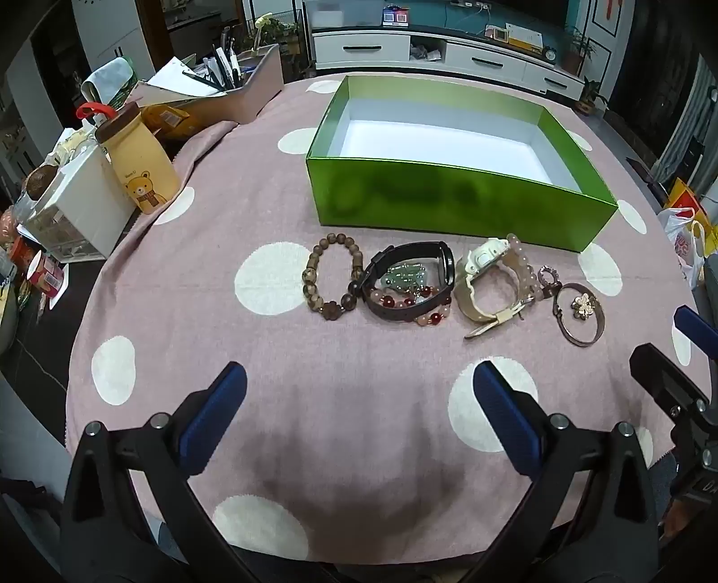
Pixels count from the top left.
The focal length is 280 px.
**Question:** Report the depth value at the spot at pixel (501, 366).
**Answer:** Looks like 17.5 cm.

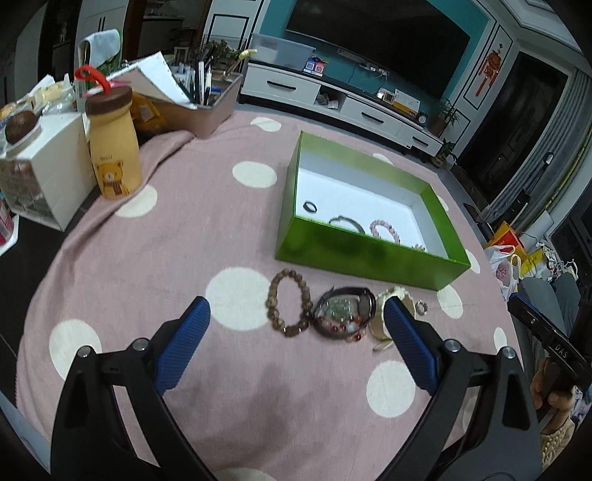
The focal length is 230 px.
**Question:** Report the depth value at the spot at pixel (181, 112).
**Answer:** Looks like 31.8 cm.

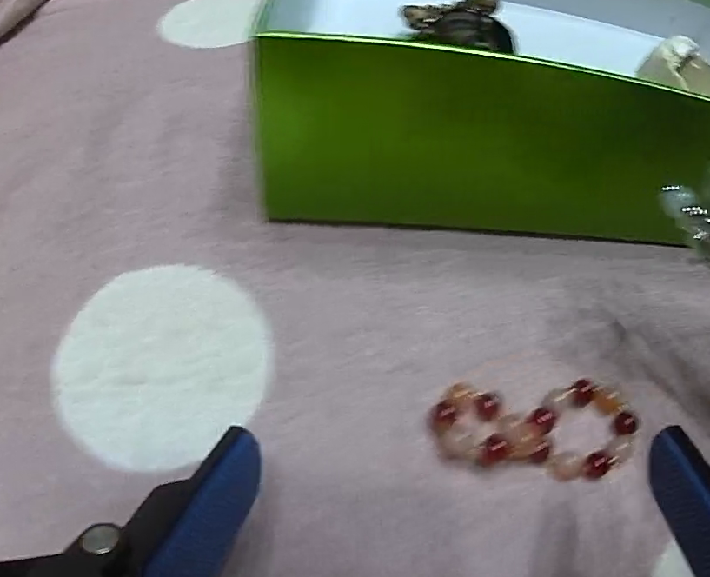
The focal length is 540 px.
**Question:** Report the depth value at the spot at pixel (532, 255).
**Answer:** Looks like 18.4 cm.

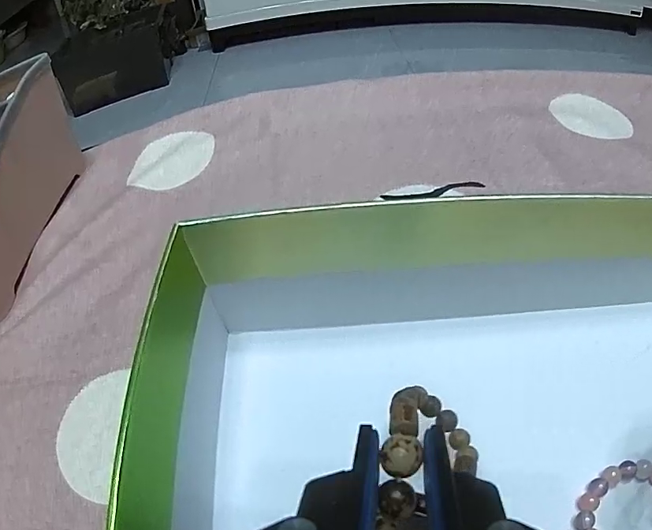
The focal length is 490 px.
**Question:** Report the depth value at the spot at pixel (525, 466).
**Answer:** Looks like 16.7 cm.

